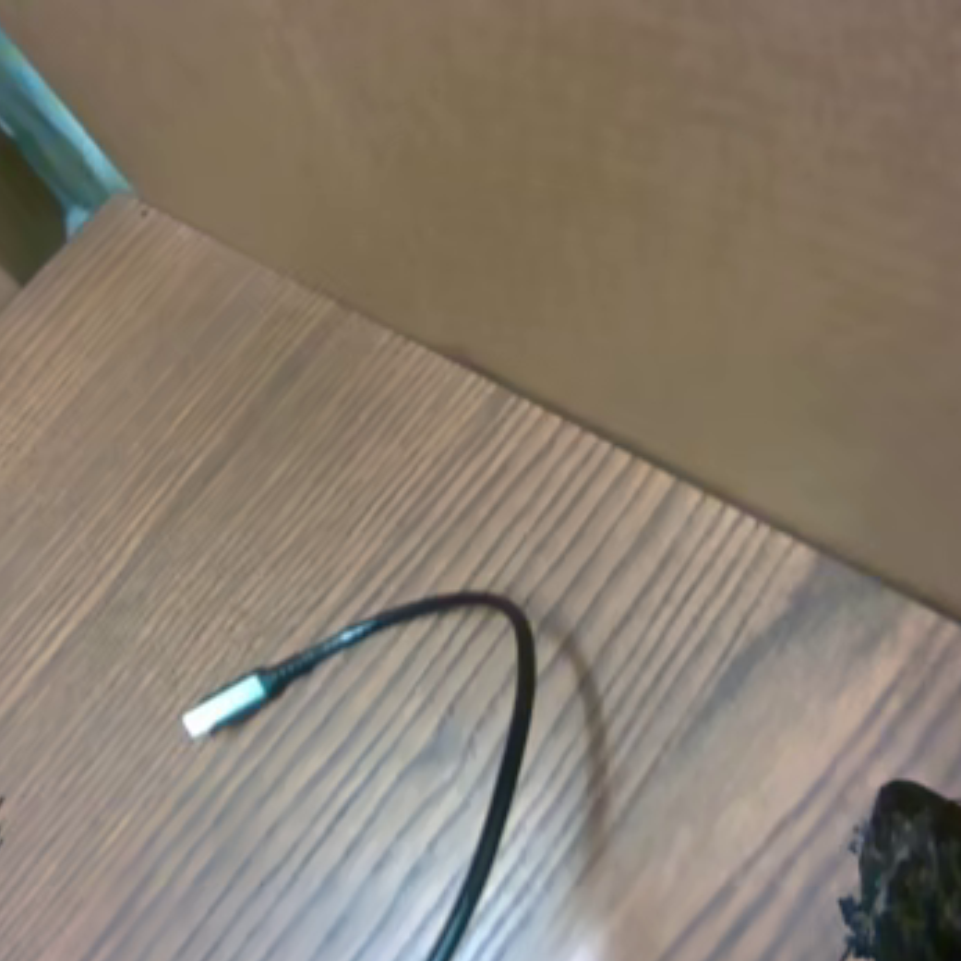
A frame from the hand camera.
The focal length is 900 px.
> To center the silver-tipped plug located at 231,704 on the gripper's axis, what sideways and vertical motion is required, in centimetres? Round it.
You'd move 7 centimetres to the left and 12 centimetres down.
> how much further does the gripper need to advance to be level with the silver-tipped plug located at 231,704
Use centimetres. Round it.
17 centimetres from the fingertips.
